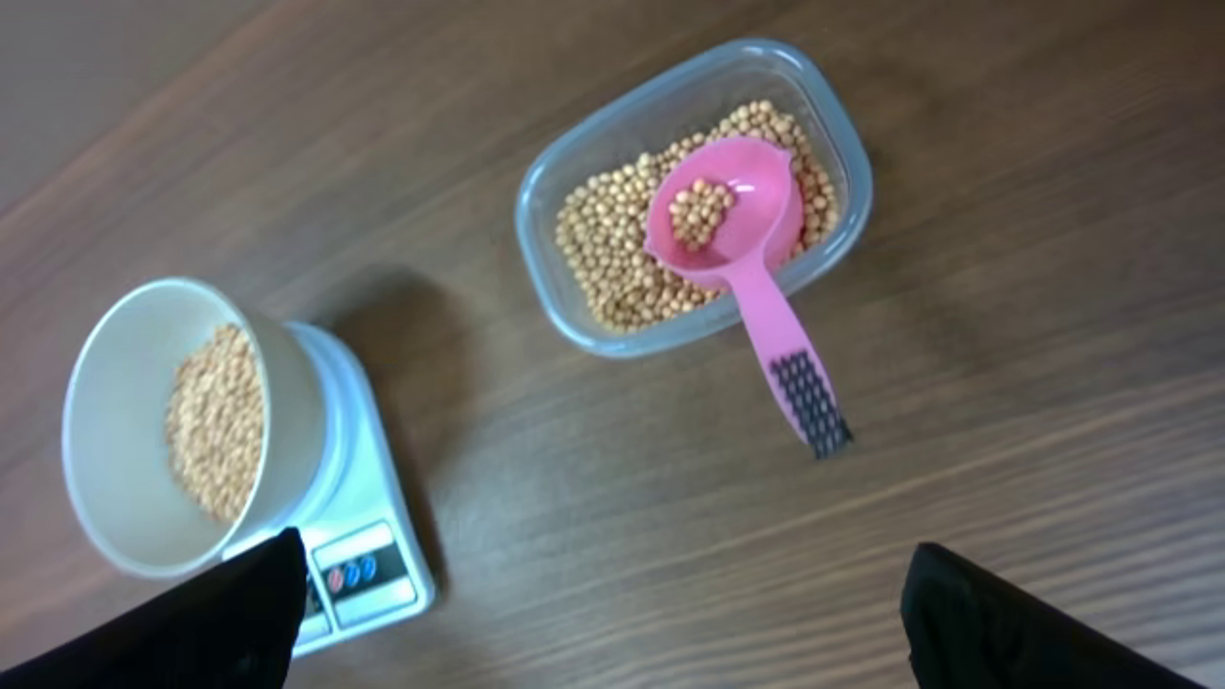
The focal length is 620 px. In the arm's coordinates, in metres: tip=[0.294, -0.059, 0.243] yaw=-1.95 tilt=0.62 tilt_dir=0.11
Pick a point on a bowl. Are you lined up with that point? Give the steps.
Bowl: at (150, 529)
Going straight down, the gripper lands at: (758, 458)
Offset right in the picture ~ -0.359 m
Offset up in the picture ~ -0.049 m
Picture right, in the arm's axes = (cos(yaw), sin(yaw)) = (cos(-1.95), sin(-1.95)) = (-0.370, -0.929)
Picture up, in the arm's axes = (-sin(yaw), cos(yaw)) = (0.929, -0.370)
Move = offset right * picture right + offset up * picture up = -0.359 * (-0.370, -0.929) + (-0.049) * (0.929, -0.370) = (0.087, 0.352) m
Goal = tip + move = (0.294, -0.059) + (0.087, 0.352) = (0.381, 0.293) m
Length of the move = sqrt(0.087**2 + 0.352**2) = 0.363 m
Lined up (within 0.02 m)? 0.363 >= 0.02, so no
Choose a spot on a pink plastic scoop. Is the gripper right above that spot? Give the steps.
Pink plastic scoop: at (741, 163)
Going straight down, the gripper lands at: (758, 458)
Offset right in the picture ~ -0.001 m
Offset up in the picture ~ 0.147 m
Picture right, in the arm's axes = (cos(yaw), sin(yaw)) = (cos(-1.95), sin(-1.95)) = (-0.370, -0.929)
Picture up, in the arm's axes = (-sin(yaw), cos(yaw)) = (0.929, -0.370)
Move = offset right * picture right + offset up * picture up = -0.001 * (-0.370, -0.929) + 0.147 * (0.929, -0.370) = (0.137, -0.053) m
Goal = tip + move = (0.294, -0.059) + (0.137, -0.053) = (0.431, -0.112) m
Length of the move = sqrt(0.137**2 + (-0.053)**2) = 0.147 m
Lined up (within 0.02 m)? 0.147 >= 0.02, so no
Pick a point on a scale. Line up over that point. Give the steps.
Scale: at (368, 573)
Going straight down, the gripper lands at: (758, 458)
Offset right in the picture ~ -0.242 m
Offset up in the picture ~ -0.078 m
Picture right, in the arm's axes = (cos(yaw), sin(yaw)) = (cos(-1.95), sin(-1.95)) = (-0.370, -0.929)
Picture up, in the arm's axes = (-sin(yaw), cos(yaw)) = (0.929, -0.370)
Move = offset right * picture right + offset up * picture up = -0.242 * (-0.370, -0.929) + (-0.078) * (0.929, -0.370) = (0.017, 0.254) m
Goal = tip + move = (0.294, -0.059) + (0.017, 0.254) = (0.311, 0.195) m
Length of the move = sqrt(0.017**2 + 0.254**2) = 0.255 m
Lined up before the move (within 0.02 m)? 0.255 >= 0.02, so no
